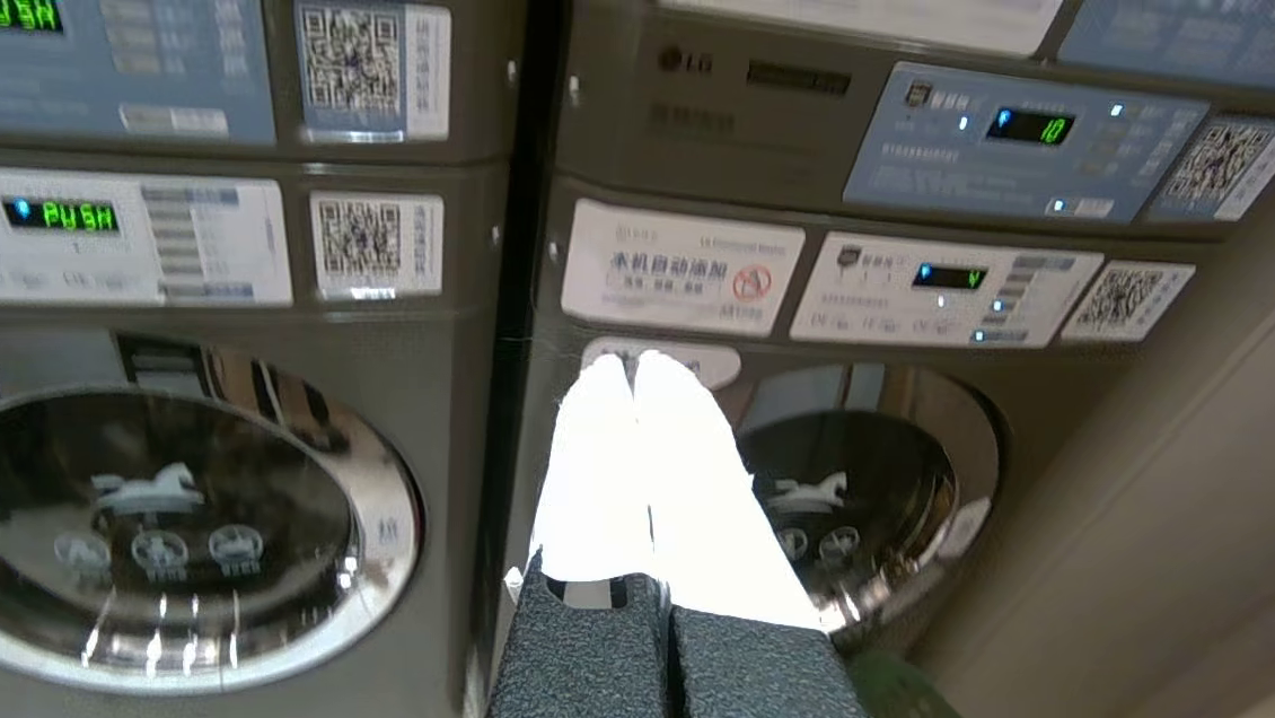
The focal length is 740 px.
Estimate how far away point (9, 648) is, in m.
0.794
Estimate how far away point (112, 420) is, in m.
0.663
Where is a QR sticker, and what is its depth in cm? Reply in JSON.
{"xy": [350, 37], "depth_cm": 48.3}
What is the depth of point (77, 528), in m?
0.737
